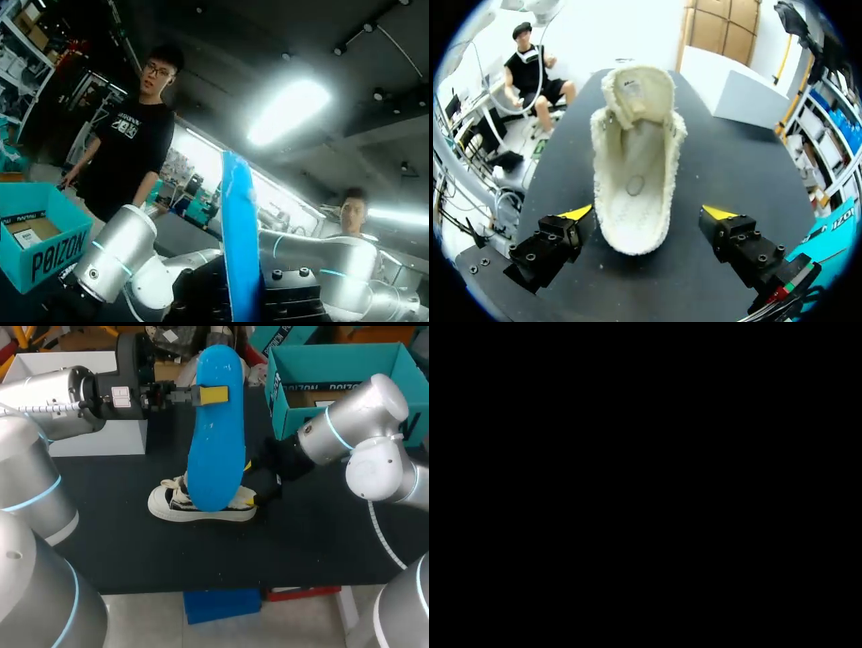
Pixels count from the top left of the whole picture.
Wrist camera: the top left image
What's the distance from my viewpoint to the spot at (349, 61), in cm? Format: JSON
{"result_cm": 149.2}
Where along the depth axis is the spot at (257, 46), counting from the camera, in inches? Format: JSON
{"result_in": 86.3}
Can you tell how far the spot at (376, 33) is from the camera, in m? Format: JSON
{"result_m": 1.010}
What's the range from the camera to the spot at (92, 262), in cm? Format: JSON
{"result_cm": 27.0}
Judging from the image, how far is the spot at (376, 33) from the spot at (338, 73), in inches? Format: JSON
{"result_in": 28.4}
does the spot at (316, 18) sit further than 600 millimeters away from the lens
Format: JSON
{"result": true}
